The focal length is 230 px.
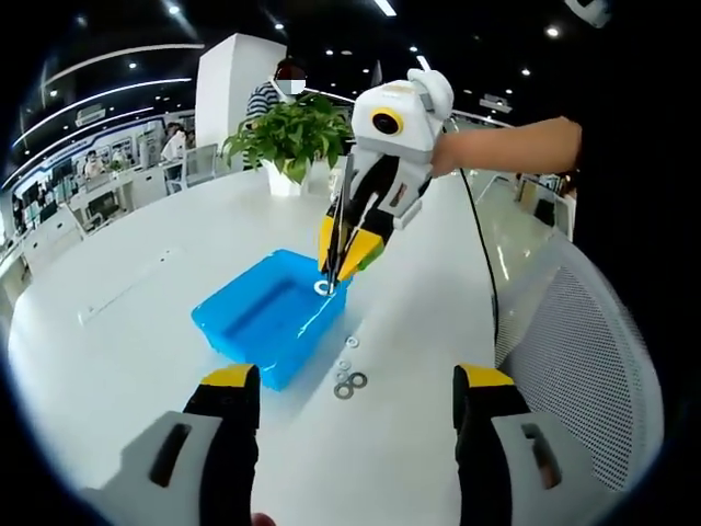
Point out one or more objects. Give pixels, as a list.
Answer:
- single washer (323, 287)

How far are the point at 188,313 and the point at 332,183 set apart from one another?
2.174 feet

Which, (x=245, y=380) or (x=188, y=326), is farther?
(x=188, y=326)

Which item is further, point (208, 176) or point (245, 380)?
point (208, 176)

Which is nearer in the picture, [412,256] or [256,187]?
[412,256]

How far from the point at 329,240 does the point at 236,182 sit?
92.4 centimetres

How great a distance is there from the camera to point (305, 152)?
0.593m

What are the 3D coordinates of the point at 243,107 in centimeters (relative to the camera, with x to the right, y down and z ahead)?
(-152.7, -214.0, 237.2)

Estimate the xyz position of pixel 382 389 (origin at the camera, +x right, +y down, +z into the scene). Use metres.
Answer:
(0.028, 0.128, 0.210)

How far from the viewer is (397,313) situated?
30.8 centimetres

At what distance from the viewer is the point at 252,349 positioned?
232mm

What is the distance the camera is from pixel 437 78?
139 mm

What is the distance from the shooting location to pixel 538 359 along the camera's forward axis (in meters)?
0.195

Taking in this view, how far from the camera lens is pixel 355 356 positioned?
0.244m

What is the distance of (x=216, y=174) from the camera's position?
2169 mm

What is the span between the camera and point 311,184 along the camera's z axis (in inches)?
33.84

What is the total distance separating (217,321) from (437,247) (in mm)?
443

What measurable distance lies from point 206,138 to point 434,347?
385.1cm
